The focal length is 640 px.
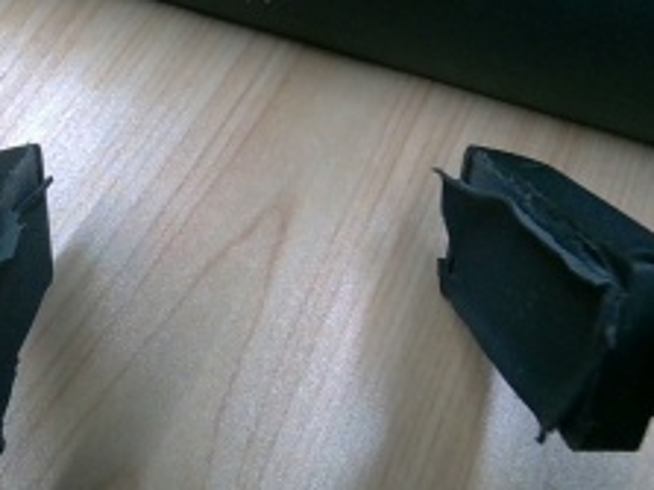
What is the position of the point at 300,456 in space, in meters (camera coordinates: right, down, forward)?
(-0.004, 0.031, 0.096)

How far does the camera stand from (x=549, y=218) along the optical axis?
7.9 cm

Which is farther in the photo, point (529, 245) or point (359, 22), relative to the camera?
point (359, 22)

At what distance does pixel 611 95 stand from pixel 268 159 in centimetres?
5.7

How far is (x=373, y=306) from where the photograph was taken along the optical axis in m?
0.107

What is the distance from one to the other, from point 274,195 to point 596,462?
63 mm

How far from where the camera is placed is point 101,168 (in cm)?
10.7

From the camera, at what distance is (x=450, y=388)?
104 millimetres

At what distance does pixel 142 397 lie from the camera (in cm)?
9.4

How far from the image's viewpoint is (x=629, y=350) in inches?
2.78

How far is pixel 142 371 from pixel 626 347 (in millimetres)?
63

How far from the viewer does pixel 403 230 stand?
0.113 meters

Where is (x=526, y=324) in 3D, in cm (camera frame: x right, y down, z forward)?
(2.3, 0.9, 8.2)

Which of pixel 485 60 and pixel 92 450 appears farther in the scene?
pixel 485 60

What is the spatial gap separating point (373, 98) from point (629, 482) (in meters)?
0.073

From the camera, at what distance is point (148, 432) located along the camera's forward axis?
9.2 centimetres

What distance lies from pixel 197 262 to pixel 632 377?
0.061 m

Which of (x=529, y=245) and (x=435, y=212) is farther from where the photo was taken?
(x=435, y=212)

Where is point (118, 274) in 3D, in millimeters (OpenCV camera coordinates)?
(-34, 5, 100)

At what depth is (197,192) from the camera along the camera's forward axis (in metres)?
0.108

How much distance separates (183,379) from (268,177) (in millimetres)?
38
